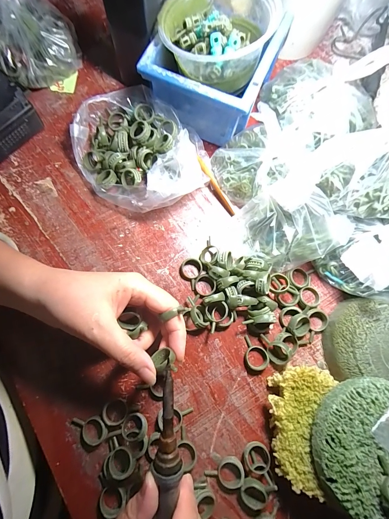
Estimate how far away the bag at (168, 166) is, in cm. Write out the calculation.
Edges: (73, 151), (206, 151)
True size ≈ 15.3 cm
Size in the image = 206 - 73 = 133 px
Focal length ≈ 250 px
Distance from the camera = focal length · true size / size in the image = 250 · 15.3 / 133 = 28.8 cm
